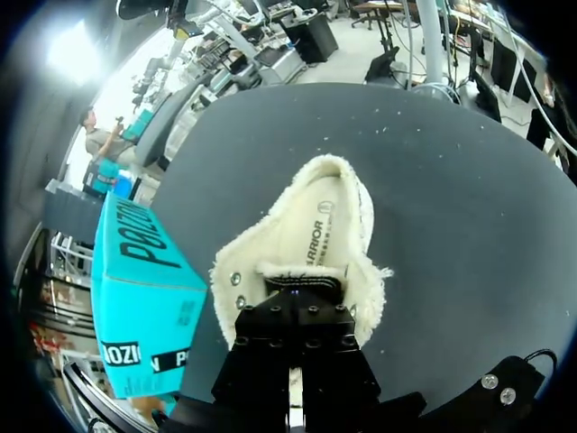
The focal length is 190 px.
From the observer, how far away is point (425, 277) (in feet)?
0.444

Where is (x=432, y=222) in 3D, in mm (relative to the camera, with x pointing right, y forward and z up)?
(130, 145, 0)

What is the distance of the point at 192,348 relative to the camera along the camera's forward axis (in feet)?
0.762

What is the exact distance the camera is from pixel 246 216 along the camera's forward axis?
251 mm

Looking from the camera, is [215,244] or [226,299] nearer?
[226,299]

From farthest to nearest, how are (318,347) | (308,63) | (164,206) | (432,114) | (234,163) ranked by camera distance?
(308,63) → (164,206) → (234,163) → (432,114) → (318,347)

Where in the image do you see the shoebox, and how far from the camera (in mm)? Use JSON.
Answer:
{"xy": [136, 271], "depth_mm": 162}

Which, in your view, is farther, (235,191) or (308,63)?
(308,63)

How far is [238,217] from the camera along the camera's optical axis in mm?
257

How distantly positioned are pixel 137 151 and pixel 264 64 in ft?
4.621

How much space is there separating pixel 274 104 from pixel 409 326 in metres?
0.392

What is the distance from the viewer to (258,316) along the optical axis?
78mm

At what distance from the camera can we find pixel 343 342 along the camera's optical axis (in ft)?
0.218

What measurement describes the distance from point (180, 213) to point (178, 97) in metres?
1.246

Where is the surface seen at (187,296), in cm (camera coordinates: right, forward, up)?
(-14.3, 21.5, -10.0)

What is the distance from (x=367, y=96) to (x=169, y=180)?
497mm

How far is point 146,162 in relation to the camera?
0.827 metres

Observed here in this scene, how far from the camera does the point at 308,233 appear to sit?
0.159 meters

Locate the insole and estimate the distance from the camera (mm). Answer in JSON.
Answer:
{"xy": [315, 225], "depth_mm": 161}
